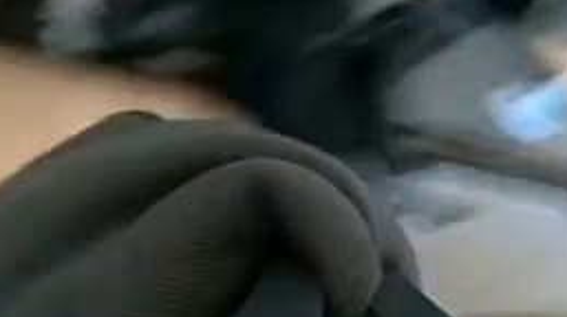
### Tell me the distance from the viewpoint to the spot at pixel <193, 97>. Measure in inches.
29.7

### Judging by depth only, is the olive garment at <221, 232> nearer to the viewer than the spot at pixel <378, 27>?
Yes.

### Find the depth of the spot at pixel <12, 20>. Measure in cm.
65.0

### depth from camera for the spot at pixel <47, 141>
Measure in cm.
61.2

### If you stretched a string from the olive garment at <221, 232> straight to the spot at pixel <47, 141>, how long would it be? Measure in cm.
55.3

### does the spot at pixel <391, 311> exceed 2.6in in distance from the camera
Yes.

